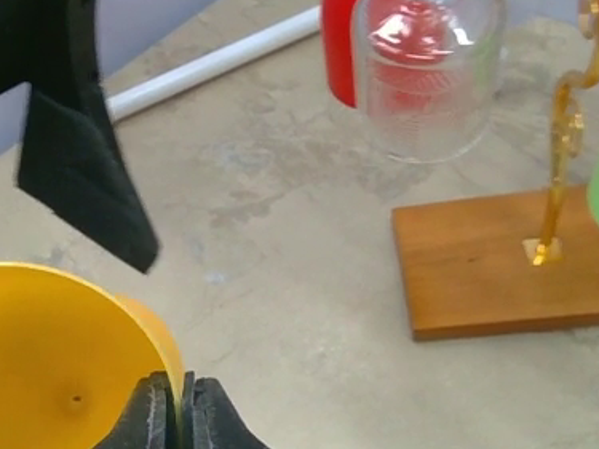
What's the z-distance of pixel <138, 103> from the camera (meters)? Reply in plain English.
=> Seen from the camera, pixel <138, 103> lies at a depth of 0.745 metres.
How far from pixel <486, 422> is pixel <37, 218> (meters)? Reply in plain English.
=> distance from pixel <37, 218> to pixel <486, 422> is roughly 0.455 metres
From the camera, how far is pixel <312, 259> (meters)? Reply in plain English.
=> Pixel <312, 259> lies at roughly 0.604 metres from the camera.
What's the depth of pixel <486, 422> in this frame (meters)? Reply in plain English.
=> From where the picture was taken, pixel <486, 422> is about 0.499 metres away.
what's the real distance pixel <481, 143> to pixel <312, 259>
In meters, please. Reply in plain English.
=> distance from pixel <481, 143> to pixel <312, 259> is roughly 0.195 metres
